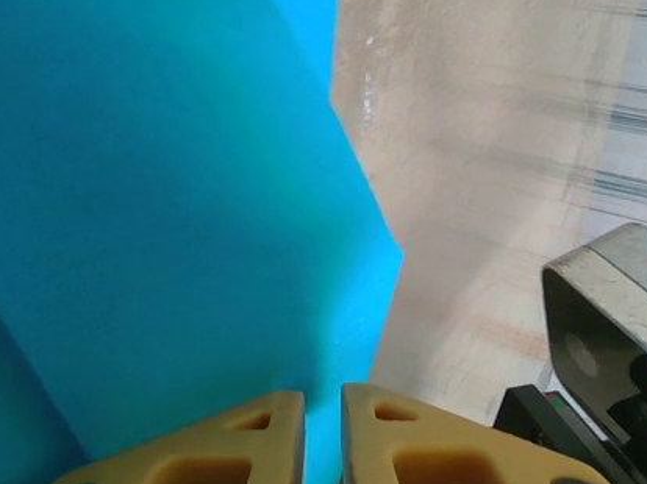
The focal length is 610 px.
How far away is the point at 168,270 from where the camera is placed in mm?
74

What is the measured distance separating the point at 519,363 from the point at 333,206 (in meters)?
0.405

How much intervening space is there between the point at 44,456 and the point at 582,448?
0.137 metres

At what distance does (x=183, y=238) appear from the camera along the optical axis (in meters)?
0.075

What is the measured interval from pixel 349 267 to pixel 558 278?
4.9 centimetres

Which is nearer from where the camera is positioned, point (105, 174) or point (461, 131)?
point (105, 174)

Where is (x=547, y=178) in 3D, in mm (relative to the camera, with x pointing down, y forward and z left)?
(-36, 343, -126)

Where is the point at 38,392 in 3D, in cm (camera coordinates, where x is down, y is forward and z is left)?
(1.6, 6.5, 3.0)

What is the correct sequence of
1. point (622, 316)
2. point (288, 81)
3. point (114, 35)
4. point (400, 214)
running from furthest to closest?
point (400, 214) > point (622, 316) > point (288, 81) > point (114, 35)

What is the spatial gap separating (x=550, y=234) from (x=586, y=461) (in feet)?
0.949

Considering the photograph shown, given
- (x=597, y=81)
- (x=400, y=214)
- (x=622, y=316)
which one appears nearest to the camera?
(x=622, y=316)

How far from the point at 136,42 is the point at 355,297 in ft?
0.218

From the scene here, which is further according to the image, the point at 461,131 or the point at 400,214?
the point at 461,131

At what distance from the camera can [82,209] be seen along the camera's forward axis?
62 millimetres

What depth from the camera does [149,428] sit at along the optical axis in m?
0.078

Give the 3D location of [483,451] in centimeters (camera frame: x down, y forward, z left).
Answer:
(2.4, 7.3, -1.8)

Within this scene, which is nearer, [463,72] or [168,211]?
[168,211]

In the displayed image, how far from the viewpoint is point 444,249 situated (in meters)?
0.198

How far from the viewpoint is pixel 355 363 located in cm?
12.2

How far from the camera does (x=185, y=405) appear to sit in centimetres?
8.2

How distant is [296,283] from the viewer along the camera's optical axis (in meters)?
0.098

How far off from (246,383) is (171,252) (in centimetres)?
2.8

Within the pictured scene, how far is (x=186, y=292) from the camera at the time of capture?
78 millimetres
